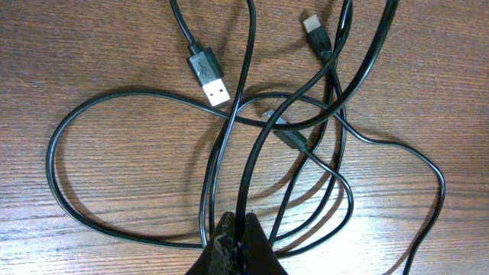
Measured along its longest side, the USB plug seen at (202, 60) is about 0.04 metres.
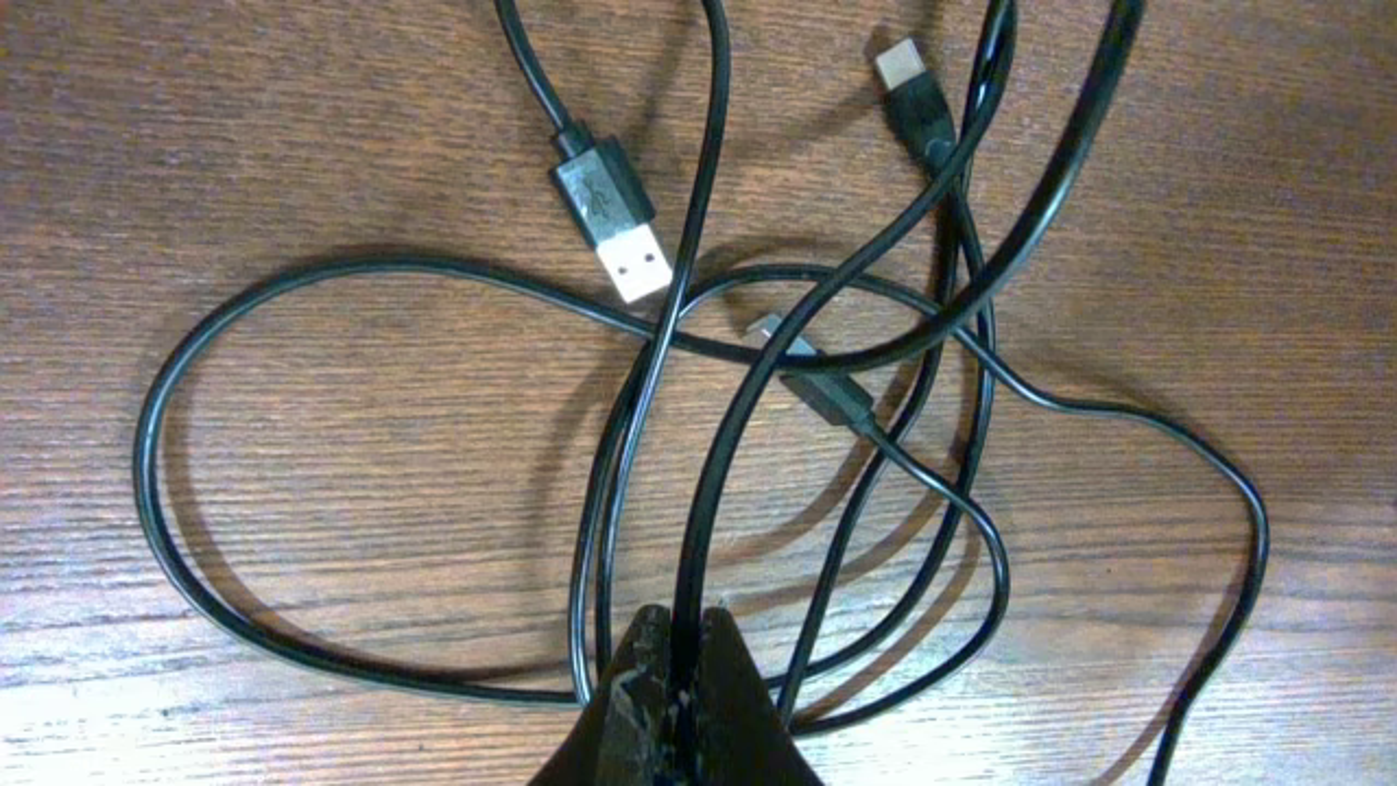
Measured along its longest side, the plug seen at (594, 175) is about 0.04 metres.
